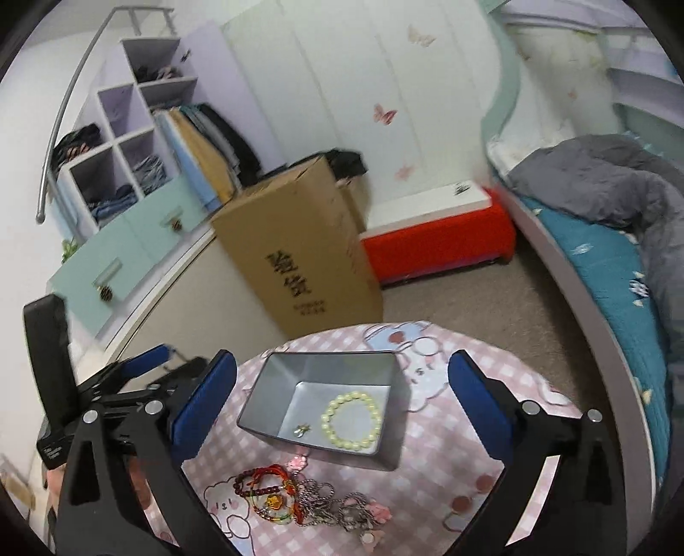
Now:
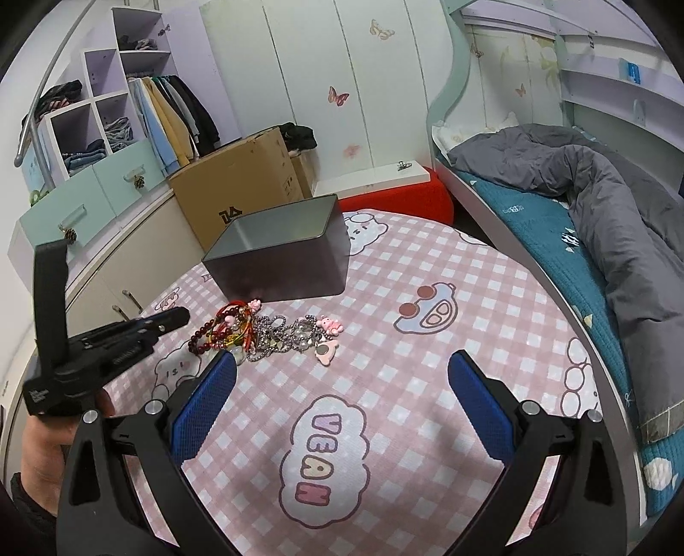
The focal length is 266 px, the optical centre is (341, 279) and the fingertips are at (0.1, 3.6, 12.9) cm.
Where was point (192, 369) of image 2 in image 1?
[240, 511]
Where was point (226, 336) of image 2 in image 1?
[270, 495]
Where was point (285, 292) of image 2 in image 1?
[335, 456]
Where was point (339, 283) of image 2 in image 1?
[394, 458]
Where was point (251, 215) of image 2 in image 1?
[300, 355]
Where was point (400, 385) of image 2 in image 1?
out of view
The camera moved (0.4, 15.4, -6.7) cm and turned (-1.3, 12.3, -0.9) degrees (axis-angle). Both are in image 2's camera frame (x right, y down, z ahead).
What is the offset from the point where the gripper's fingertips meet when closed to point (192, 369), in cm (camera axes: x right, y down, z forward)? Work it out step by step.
Same point in image 1: (240, 511)
Lens distortion: too large to triangulate
Depth ≈ 23.3 cm
Right of the camera ≈ -15.5 cm
Down from the camera ≈ 9.4 cm
From the fingertips = (right, down, depth) − fingertips = (-15.5, 9.4, 23.3) − (0.1, 3.6, 12.9) = (-15.6, 5.8, 10.4) cm
Between the fingers? no
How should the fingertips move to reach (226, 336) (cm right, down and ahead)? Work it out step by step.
Same point in image 1: (270, 495)
Lens distortion: too large to triangulate
Depth ≈ 24.5 cm
Right of the camera ≈ -11.6 cm
Down from the camera ≈ 5.8 cm
From the fingertips = (right, down, depth) − fingertips = (-11.6, 5.8, 24.5) − (0.1, 3.6, 12.9) = (-11.7, 2.2, 11.6) cm
Between the fingers? no
